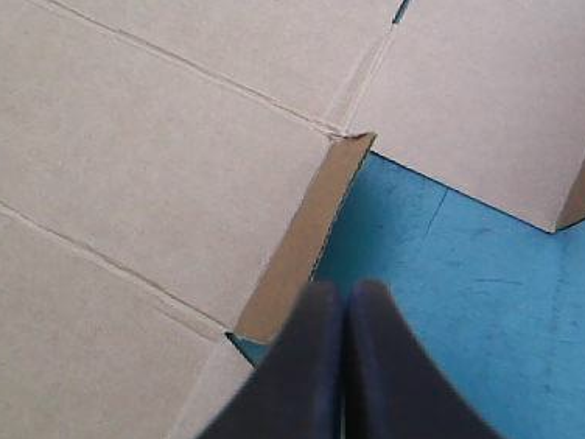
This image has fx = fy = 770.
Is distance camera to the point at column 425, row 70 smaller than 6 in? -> No.
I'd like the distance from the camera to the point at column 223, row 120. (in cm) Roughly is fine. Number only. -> 36
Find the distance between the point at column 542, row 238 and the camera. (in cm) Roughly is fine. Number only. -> 33
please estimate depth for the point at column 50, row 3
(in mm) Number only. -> 389
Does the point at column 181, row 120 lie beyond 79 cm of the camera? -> No.
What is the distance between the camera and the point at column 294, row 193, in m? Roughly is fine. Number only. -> 0.35
